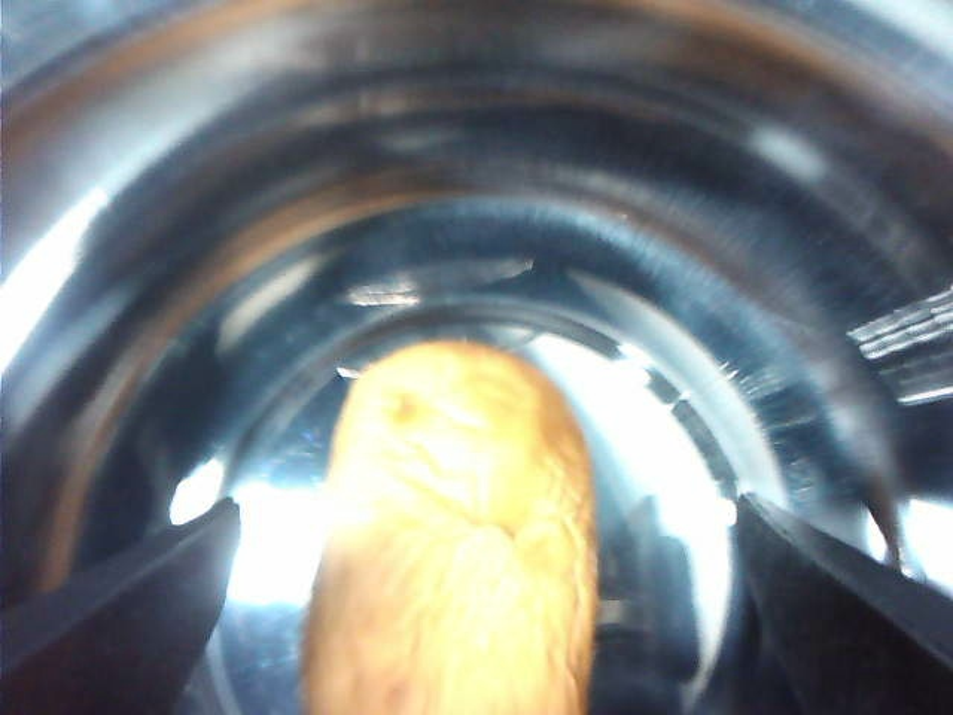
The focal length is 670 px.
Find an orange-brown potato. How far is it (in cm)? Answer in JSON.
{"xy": [454, 602], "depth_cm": 10.2}
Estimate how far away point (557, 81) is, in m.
0.121
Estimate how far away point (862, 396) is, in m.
0.128
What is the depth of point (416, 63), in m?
0.117
